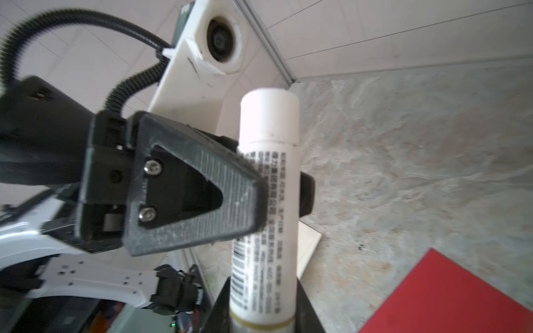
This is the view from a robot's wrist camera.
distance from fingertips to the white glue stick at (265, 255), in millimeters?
About 43 millimeters.
